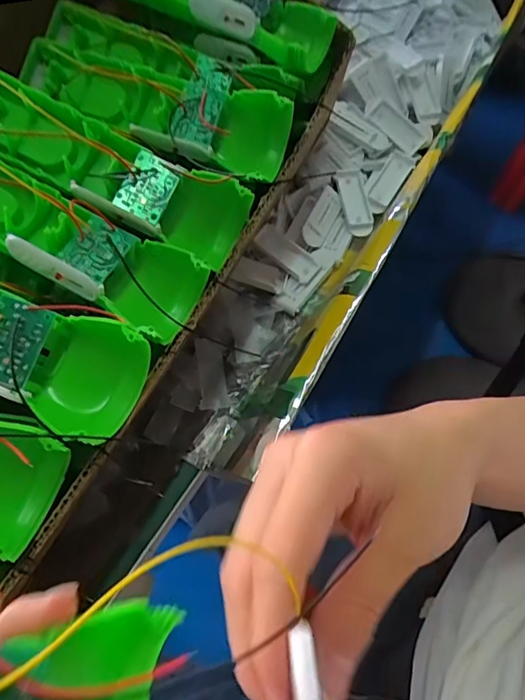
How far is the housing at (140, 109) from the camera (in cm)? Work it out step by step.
Opposite edges: (28, 54), (288, 142)
Real size ≈ 17.1 cm
Size in pixels = √((288 − 28)² + (142 − 54)²) = 274 px
Focal length ≈ 510 px
Distance = focal length × real size / size in pixels = 510 × 17.1 / 274 = 31.8 cm
